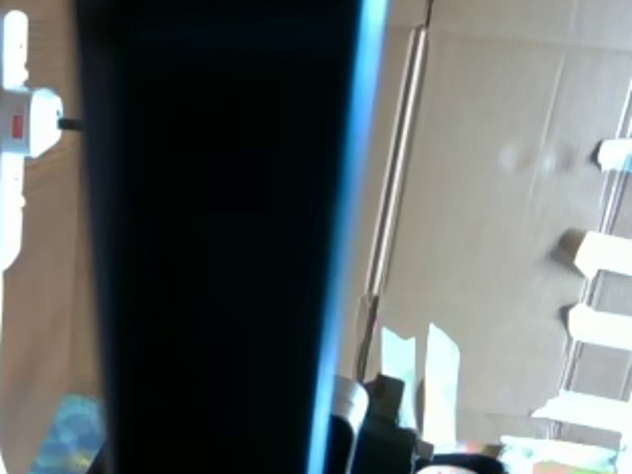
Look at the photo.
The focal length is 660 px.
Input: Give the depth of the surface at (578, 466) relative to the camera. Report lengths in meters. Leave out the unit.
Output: 1.148
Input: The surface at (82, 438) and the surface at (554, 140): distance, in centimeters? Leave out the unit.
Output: 84.1
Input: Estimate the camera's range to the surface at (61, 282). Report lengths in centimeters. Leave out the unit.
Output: 83.0
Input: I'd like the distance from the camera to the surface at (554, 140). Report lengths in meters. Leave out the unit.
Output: 0.976
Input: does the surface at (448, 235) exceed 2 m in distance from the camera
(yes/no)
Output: no
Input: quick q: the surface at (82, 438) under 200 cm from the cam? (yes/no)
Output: yes
